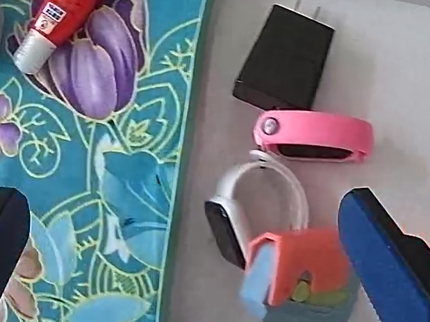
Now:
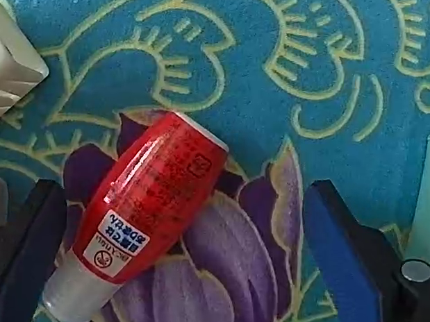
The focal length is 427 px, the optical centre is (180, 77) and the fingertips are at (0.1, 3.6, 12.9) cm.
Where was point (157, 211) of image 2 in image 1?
[69, 0]
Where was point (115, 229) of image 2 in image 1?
[50, 9]
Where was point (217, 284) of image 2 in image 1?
[104, 53]
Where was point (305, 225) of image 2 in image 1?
[148, 17]
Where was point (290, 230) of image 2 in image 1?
[141, 21]
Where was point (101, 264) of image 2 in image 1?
[42, 27]
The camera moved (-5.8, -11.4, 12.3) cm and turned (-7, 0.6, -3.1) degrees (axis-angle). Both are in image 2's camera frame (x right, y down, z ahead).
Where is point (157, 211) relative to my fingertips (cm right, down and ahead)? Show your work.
Match in image 1: (69, 0)
Lens distortion: small
Corrected for the turn = (69, 0) rotated by (7, -0.6, 3.1) degrees = (67, -62)
Disparity in y = -62 - 211 = -273 px
Pixels from centre = -62 - 77 = -139 px
Depth = (focal length × move down - pixels from centre × move ahead) / disparity = (427 × (-11.4) - (-139) × 12.3) / (-273) = (-4867.8 - (-1709.7)) / (-273) = -3158.1 / (-273) = 11.6 cm
Right of the camera ≈ -0.7 cm
Down from the camera ≈ 3.8 cm
Offset = (right, down, depth) - fingertips = (-0.7, 3.8, 11.6) - (0.1, 3.6, 12.9) = (-0.8, 0.2, -1.3) cm
Is that point where the fingertips would close? yes
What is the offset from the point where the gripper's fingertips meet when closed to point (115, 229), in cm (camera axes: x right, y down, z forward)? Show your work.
Match in image 1: (50, 9)
Lens distortion: large, but it has little effect on this depth
Corrected for the turn = (50, 9) rotated by (7, -0.6, 3.1) degrees = (47, -54)
Disparity in y = -54 - 229 = -283 px
Pixels from centre = -54 - 77 = -131 px
Depth = (focal length × move down - pixels from centre × move ahead) / disparity = (427 × (-11.4) - (-131) × 12.3) / (-283) = (-4867.8 - (-1611.3)) / (-283) = -3256.5 / (-283) = 11.5 cm
Right of the camera ≈ -1.9 cm
Down from the camera ≈ 4.3 cm
Offset = (right, down, depth) - fingertips = (-1.9, 4.3, 11.5) - (0.1, 3.6, 12.9) = (-2.0, 0.7, -1.4) cm
Is that point where the fingertips would close? yes
